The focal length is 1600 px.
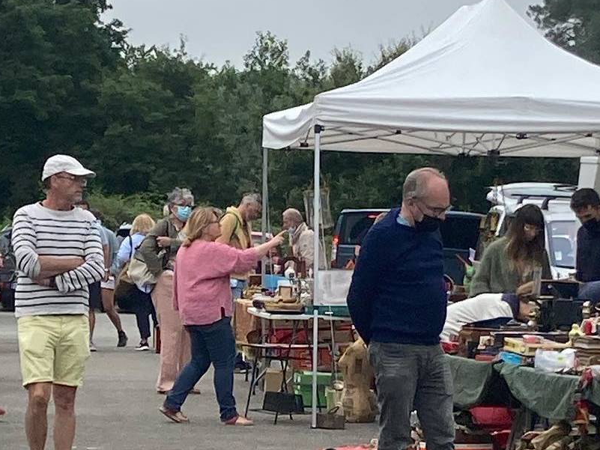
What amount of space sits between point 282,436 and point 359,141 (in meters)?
4.40

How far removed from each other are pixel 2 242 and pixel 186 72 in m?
34.5

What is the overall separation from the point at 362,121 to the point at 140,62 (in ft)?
155

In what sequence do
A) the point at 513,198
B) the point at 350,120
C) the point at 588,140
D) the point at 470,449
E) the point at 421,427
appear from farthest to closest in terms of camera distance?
1. the point at 513,198
2. the point at 588,140
3. the point at 350,120
4. the point at 470,449
5. the point at 421,427

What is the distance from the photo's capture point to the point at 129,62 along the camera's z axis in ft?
198

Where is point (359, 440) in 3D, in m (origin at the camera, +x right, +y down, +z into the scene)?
(0.47, 1.69, 12.54)

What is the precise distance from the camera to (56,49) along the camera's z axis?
52.5 meters

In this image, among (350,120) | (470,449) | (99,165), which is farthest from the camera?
(99,165)

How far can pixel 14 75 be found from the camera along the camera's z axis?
51.7 m

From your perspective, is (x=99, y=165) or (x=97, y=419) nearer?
(x=97, y=419)

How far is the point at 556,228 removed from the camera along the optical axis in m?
20.1

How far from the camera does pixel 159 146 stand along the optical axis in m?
53.3

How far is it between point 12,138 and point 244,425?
40998 millimetres

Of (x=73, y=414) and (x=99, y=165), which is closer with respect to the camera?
(x=73, y=414)

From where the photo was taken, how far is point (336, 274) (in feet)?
44.1

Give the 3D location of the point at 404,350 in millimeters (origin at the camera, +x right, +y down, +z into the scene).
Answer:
(546, 652, 8349)

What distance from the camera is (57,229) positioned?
30.3 feet

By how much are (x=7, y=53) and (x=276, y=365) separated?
3773cm

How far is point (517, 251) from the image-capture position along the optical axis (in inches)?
452

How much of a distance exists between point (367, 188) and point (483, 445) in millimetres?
28028

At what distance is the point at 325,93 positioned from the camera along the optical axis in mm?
12704

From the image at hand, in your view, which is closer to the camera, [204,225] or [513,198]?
[204,225]

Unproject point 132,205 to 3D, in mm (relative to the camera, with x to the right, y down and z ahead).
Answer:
(-4978, -579, 47377)
